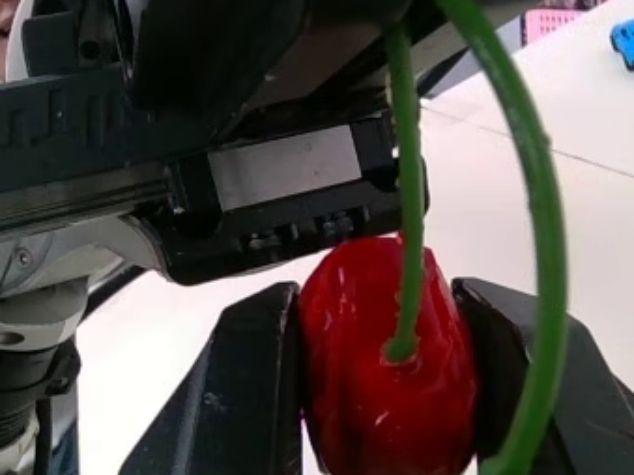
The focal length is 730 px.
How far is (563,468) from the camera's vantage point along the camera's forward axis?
0.062 m

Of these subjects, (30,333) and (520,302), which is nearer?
(520,302)

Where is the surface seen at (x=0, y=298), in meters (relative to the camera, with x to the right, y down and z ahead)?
(-0.084, 0.016, 0.193)

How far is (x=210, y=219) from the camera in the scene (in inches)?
3.92

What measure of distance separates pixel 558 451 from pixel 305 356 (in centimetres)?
2.9

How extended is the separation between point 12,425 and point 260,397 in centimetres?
18.9

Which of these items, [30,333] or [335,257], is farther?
[30,333]

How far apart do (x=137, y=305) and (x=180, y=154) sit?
53.8 cm

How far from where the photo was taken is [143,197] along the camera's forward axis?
0.098 metres

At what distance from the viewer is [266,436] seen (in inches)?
2.54

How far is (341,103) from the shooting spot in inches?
3.85

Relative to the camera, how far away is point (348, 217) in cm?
10.6

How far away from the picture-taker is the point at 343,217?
0.106m

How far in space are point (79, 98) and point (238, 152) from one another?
0.021 metres

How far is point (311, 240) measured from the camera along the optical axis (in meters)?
0.105

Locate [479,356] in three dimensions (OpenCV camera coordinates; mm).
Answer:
(18, 13, 82)

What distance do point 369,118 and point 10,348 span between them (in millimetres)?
148

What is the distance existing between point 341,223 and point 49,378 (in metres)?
0.158

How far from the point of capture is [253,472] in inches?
2.43

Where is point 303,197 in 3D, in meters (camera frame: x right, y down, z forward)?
(-0.002, -0.006, 0.103)
